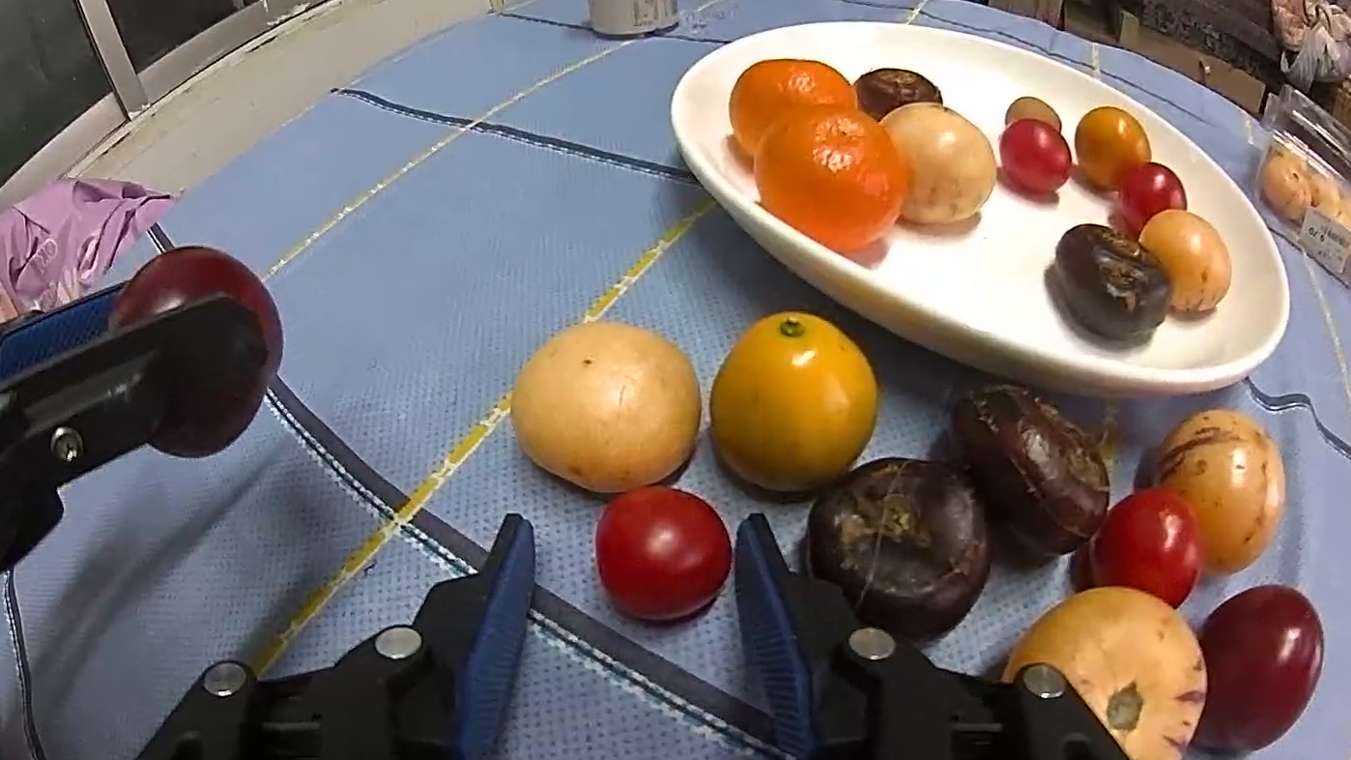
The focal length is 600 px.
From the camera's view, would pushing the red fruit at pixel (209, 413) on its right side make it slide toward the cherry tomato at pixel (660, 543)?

No.

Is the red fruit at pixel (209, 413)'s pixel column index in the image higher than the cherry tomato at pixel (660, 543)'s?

No.

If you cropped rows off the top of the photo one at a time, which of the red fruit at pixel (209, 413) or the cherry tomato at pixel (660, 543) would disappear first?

The red fruit.

